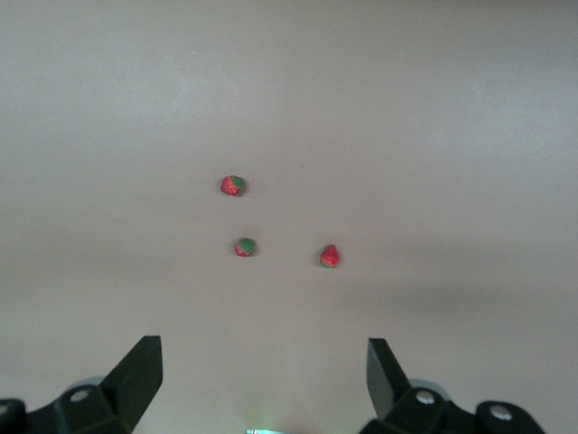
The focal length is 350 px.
Estimate how far the spot at (429, 120) lies from the spot at (529, 261) in the physical scene.
about 30.1 cm
Let me know the depth of the spot at (148, 86).
about 56.0 cm
Where along the depth axis is the spot at (387, 26), counting from the camera?
about 52.8 cm
Tell me the distance from the viewpoint to the spot at (141, 53).
about 55.0 cm
